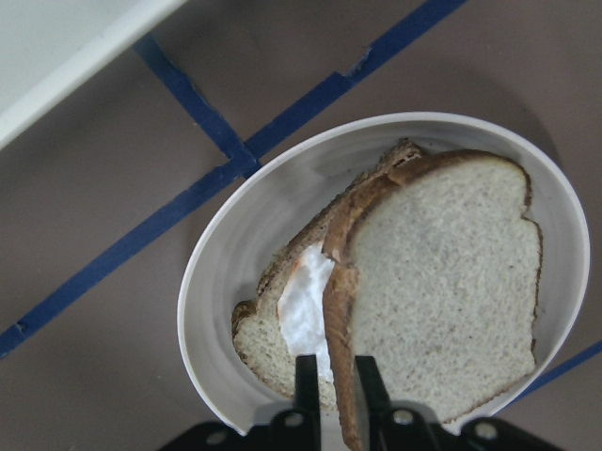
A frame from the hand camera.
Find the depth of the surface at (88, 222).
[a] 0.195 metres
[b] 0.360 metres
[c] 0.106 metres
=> [a] 0.195 metres
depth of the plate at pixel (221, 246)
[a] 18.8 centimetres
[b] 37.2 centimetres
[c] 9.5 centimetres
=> [a] 18.8 centimetres
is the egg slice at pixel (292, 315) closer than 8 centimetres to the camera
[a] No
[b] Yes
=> [a] No
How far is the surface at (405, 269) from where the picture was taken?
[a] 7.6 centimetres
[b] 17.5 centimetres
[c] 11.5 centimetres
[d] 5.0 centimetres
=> [b] 17.5 centimetres
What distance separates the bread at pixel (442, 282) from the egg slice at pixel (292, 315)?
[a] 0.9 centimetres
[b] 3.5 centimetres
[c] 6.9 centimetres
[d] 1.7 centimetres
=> [c] 6.9 centimetres
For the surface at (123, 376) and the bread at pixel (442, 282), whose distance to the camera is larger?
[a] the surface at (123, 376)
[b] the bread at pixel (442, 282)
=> [a] the surface at (123, 376)
